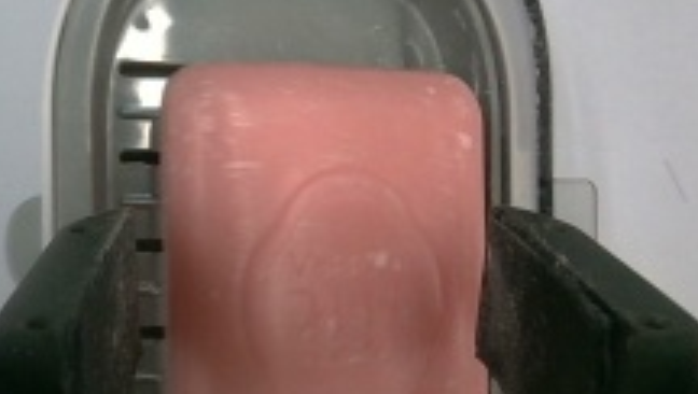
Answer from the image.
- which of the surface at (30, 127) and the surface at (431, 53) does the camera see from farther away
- The surface at (30, 127).
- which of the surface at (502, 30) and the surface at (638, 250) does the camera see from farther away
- The surface at (638, 250).
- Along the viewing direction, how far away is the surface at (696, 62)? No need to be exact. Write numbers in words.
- One hundred eighty-six millimetres.
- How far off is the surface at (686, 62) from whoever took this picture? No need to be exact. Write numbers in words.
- One hundred eighty-six millimetres.
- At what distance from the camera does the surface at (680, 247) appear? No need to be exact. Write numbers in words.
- One hundred eighty-three millimetres.
